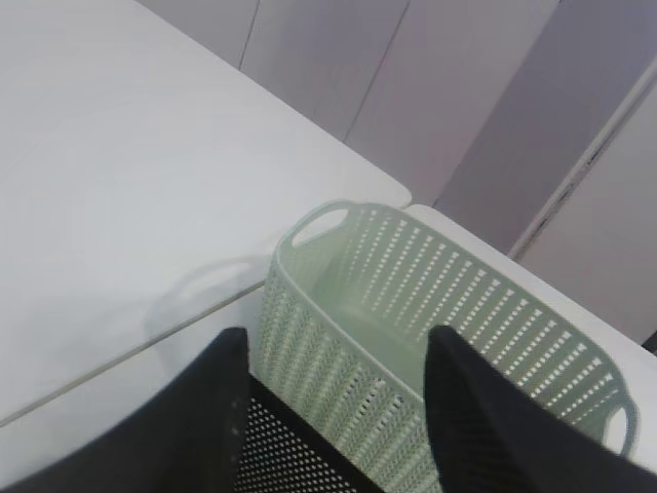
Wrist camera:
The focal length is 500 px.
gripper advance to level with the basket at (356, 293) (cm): 26.2
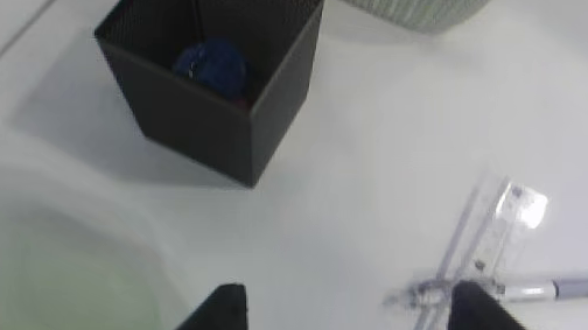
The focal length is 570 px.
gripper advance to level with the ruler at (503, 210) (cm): 21.9
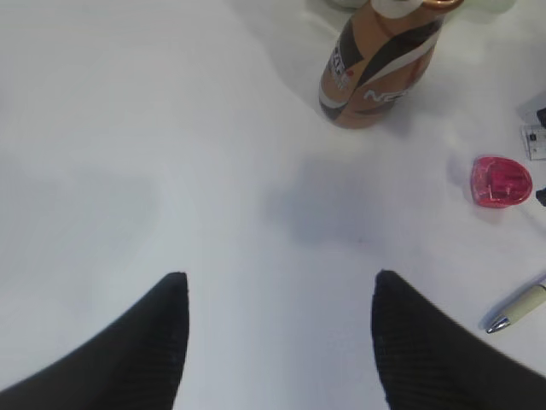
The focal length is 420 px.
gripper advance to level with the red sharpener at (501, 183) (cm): 19.8
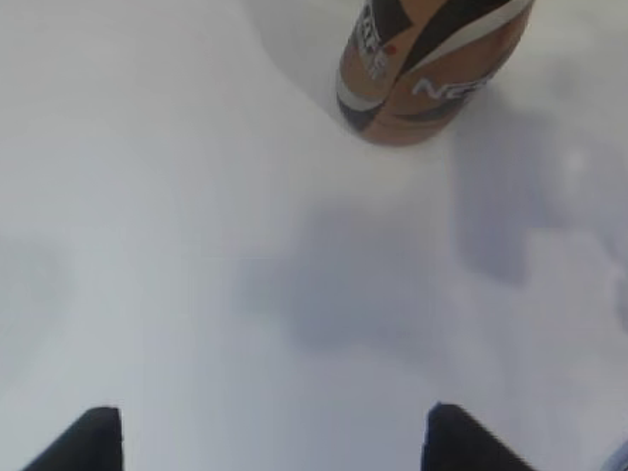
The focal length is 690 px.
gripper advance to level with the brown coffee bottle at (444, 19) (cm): 14.7
